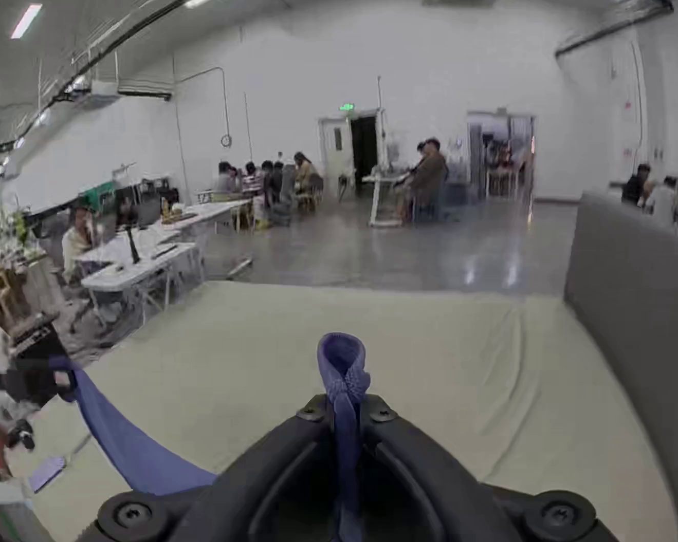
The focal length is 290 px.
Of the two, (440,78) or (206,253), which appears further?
(440,78)

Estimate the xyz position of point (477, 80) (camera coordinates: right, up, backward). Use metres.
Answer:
(3.150, 4.358, -5.267)

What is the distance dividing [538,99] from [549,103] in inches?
11.54

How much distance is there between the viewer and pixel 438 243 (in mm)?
3895

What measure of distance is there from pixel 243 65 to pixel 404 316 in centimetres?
811.3

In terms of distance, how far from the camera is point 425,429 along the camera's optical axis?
0.665m

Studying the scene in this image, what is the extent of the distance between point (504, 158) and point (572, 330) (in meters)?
6.378

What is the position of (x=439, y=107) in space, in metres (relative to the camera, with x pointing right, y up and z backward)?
(2.278, 3.747, -5.764)

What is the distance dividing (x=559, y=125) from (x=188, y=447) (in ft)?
26.778

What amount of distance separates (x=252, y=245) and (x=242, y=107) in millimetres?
4865

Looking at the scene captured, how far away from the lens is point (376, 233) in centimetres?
443.6

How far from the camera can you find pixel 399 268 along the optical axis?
315.6 cm

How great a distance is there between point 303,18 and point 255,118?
117.39 inches

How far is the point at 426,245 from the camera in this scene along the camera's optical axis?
3.832 meters

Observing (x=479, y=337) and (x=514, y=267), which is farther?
(x=514, y=267)

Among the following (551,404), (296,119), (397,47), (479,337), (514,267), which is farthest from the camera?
(296,119)

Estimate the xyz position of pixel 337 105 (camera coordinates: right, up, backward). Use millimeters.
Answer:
(-39, 3974, -6282)

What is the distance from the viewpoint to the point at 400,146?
20.838 ft

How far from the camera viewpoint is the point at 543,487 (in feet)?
1.406

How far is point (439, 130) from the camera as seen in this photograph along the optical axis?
5.971 meters

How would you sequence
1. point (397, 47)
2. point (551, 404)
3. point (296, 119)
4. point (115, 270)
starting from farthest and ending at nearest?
point (296, 119) → point (397, 47) → point (115, 270) → point (551, 404)

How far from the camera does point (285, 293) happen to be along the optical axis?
1.489 meters

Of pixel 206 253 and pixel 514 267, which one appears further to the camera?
pixel 206 253
